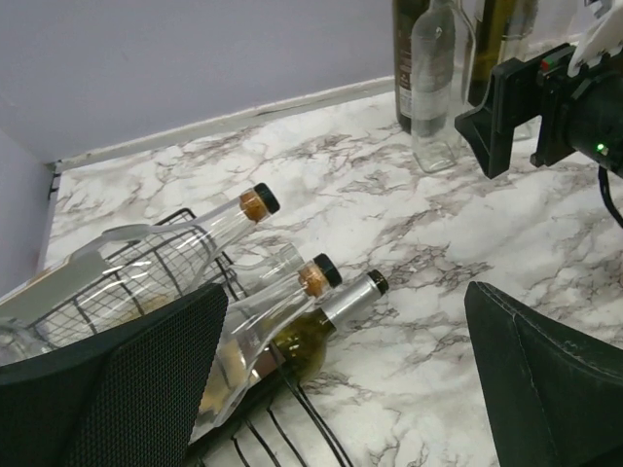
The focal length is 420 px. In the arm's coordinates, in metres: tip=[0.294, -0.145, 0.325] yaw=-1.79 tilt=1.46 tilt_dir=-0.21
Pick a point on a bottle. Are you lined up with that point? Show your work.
Bottle: at (442, 29)
Spot straight below the gripper: (381, 433)
Offset right in the picture ≈ 0.081 m
Offset up in the picture ≈ 0.356 m
Picture right, in the arm's axes = (cos(yaw), sin(yaw)) = (cos(-1.79), sin(-1.79)) = (-0.217, -0.976)
Picture up, in the arm's axes = (-sin(yaw), cos(yaw)) = (0.976, -0.217)
Move = offset right × picture right + offset up × picture up = 0.081 × (-0.217, -0.976) + 0.356 × (0.976, -0.217) = (0.330, -0.156) m
Target = tip + move = (0.294, -0.145) + (0.330, -0.156) = (0.624, -0.301) m
Distance to move = √(0.330² + (-0.156)²) = 0.365 m
Lined up (within 0.02 m)? 0.365 ≥ 0.02, so no
